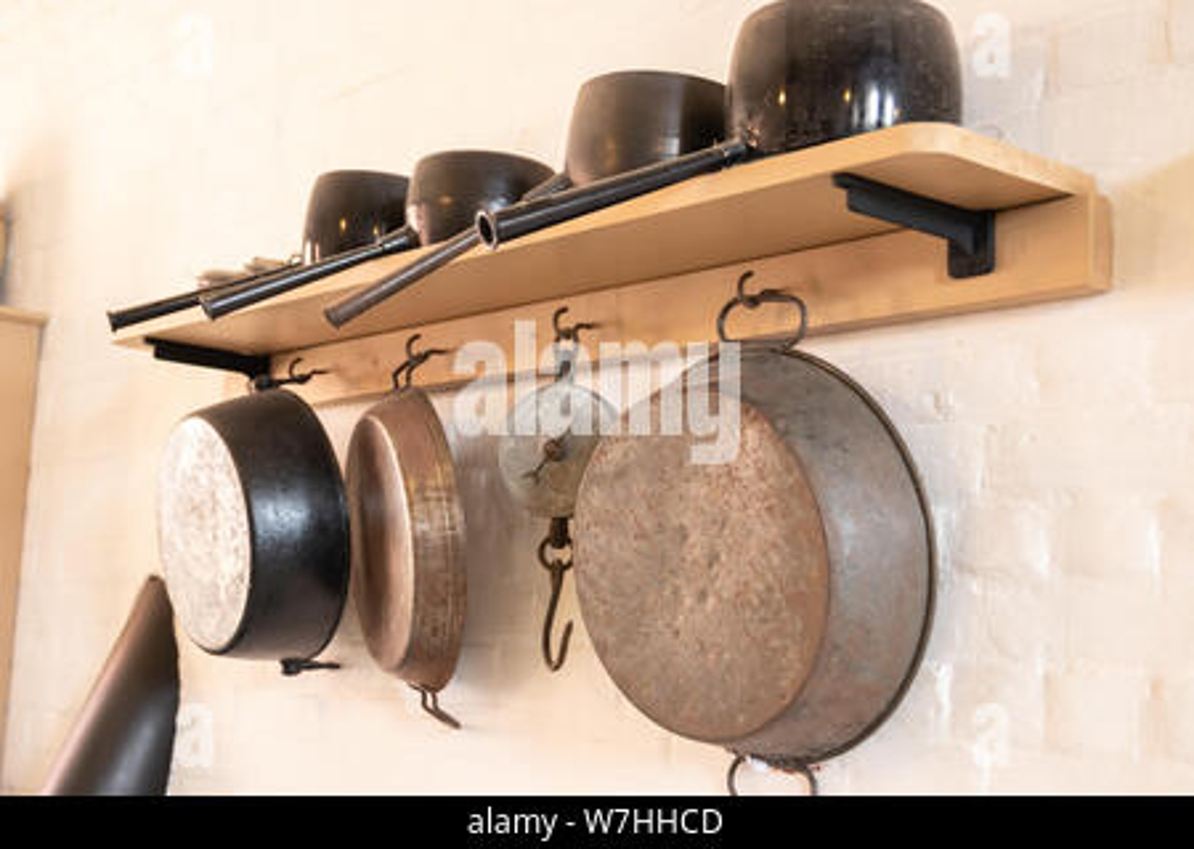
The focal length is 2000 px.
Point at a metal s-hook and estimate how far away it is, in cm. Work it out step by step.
Position in the image: (553, 603)
Opposite edges: (555, 669), (558, 518)
Apparent span = √((558 − 555)² + (669 − 518)²) = 151 px
Actual span ≈ 15.3 cm
Distance from the camera = focal length × actual span / apparent span = 2000 × 15.3 / 151 = 202.6 cm
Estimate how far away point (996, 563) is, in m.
1.701
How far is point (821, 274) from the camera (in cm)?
181.1
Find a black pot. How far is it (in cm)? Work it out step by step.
Position in the image: (595, 152)
Opposite edges: (330, 317), (717, 83)
Apparent span = √((717 − 330)² + (317 − 83)²) = 452 px
Actual span ≈ 40.0 cm
Distance from the camera = focal length × actual span / apparent span = 2000 × 40.0 / 452 = 177.0 cm
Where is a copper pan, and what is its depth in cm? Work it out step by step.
Position in the image: (762, 569)
Opposite edges: (746, 754), (773, 293)
Apparent span = √((773 − 746)² + (754 − 293)²) = 462 px
Actual span ≈ 39.6 cm
Distance from the camera = focal length × actual span / apparent span = 2000 × 39.6 / 462 = 171.4 cm
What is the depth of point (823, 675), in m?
1.661
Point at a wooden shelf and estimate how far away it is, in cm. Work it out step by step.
Position in the image: (738, 237)
Opposite edges: (118, 340), (1105, 205)
Apparent span = √((1105 − 118)² + (340 − 205)²) = 996 px
Actual span ≈ 87.0 cm
Distance from the camera = focal length × actual span / apparent span = 2000 × 87.0 / 996 = 174.7 cm
